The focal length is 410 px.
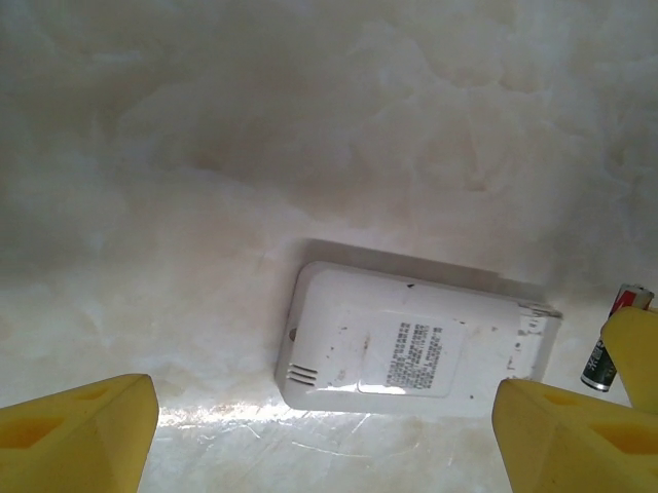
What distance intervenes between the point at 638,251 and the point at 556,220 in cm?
6.5

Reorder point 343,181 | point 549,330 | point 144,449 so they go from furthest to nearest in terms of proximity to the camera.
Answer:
point 549,330, point 343,181, point 144,449

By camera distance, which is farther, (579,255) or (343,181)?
(579,255)

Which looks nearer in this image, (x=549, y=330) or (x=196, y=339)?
(x=196, y=339)

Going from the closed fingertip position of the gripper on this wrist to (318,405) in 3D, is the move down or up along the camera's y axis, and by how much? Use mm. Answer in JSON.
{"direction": "down", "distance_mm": 21}

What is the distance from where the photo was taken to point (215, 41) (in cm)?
12.7

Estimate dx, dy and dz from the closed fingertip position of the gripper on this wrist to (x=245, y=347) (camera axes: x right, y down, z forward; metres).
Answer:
(-0.029, 0.001, 0.053)

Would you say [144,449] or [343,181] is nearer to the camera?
[144,449]

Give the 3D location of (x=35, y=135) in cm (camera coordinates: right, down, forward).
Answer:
(-8.2, -3.3, 11.5)

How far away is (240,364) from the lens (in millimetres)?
147

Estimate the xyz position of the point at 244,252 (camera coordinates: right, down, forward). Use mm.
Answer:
(-27, 1, 141)

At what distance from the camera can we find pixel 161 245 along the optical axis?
132 mm

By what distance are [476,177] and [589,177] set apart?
68mm

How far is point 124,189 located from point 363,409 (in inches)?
4.37

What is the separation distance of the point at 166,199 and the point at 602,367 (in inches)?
6.90

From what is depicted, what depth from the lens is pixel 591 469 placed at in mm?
62

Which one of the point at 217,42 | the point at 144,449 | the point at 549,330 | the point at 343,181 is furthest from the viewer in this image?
the point at 549,330

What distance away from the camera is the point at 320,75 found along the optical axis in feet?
0.461

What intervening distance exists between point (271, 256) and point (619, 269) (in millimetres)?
188

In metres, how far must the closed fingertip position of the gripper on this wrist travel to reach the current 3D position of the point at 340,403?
0.055

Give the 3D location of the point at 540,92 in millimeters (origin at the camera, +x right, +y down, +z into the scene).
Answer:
(95, -69, 175)

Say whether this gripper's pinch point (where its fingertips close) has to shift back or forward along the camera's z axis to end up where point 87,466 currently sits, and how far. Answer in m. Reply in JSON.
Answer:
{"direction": "back", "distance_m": 0.025}

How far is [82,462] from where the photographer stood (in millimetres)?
67

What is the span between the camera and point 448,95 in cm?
15.9

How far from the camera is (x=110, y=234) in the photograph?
12.6 cm

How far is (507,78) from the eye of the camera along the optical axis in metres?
0.168

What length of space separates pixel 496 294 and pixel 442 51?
0.106 m
